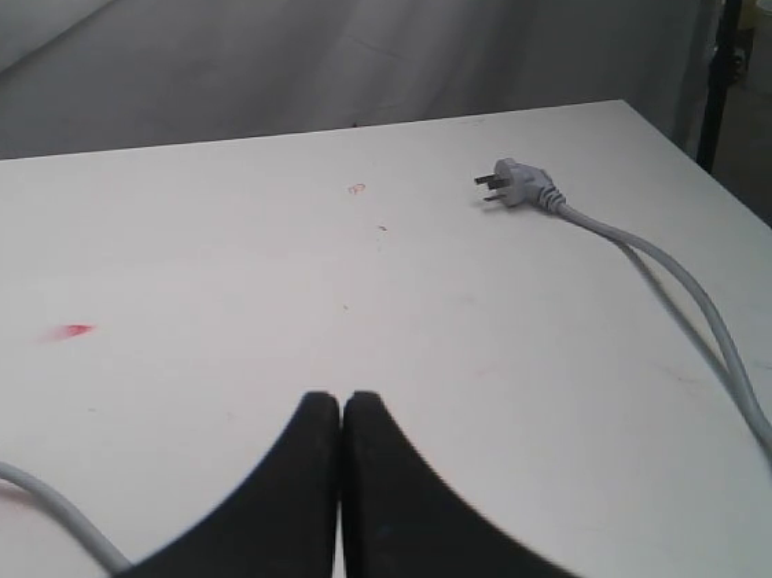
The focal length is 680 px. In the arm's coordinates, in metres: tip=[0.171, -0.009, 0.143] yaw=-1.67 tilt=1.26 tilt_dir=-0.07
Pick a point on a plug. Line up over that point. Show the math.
Plug: pixel (517, 183)
Spot straight below the gripper: below the picture
Error right in the picture ~ 0.126 m
Error up in the picture ~ 0.369 m
Picture right, in the arm's axes = (cos(yaw), sin(yaw)) = (cos(-1.67), sin(-1.67)) = (-0.099, -0.995)
Picture up, in the arm's axes = (-sin(yaw), cos(yaw)) = (0.995, -0.099)
Move = error right * picture right + error up * picture up = 0.126 * (-0.099, -0.995) + 0.369 * (0.995, -0.099) = (0.355, -0.162) m
New position = tip + move = (0.171, -0.009) + (0.355, -0.162) = (0.526, -0.171) m
Length of the move = sqrt(0.355**2 + (-0.162)**2) = 0.390 m
Lined up to begin with (within 0.02 m)? 0.390 >= 0.02, so no
